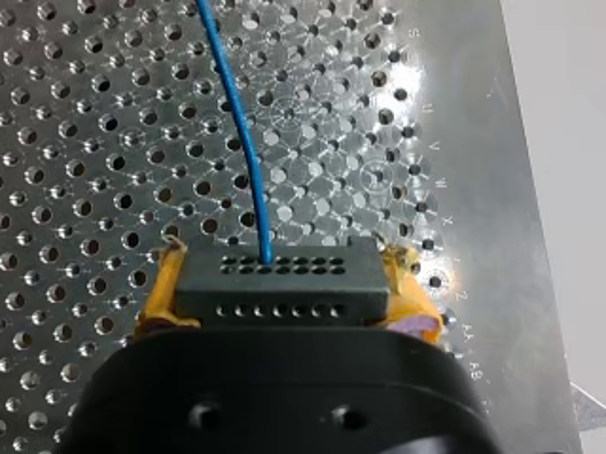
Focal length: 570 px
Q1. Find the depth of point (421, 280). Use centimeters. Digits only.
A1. 29.9

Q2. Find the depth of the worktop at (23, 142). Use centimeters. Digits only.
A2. 27.9

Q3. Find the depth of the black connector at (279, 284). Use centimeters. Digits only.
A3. 11.1

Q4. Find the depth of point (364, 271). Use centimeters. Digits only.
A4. 11.5

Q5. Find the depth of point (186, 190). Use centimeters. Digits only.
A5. 28.7

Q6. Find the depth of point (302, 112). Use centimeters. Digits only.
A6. 29.4

